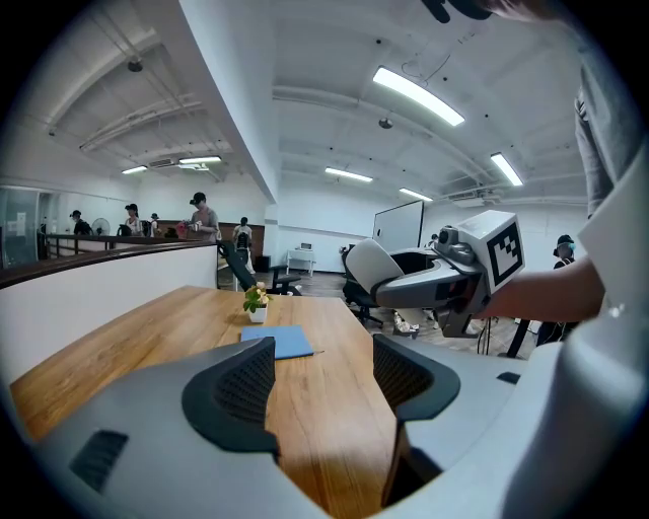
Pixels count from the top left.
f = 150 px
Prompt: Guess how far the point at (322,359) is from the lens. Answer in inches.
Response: About 16.1 in

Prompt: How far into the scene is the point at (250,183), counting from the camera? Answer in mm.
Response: About 4455 mm

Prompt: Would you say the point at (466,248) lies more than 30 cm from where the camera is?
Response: No

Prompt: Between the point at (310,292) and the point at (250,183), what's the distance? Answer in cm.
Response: About 402.9 cm

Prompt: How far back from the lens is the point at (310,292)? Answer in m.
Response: About 3.307 m

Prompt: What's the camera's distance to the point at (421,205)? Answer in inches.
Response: About 59.0 in

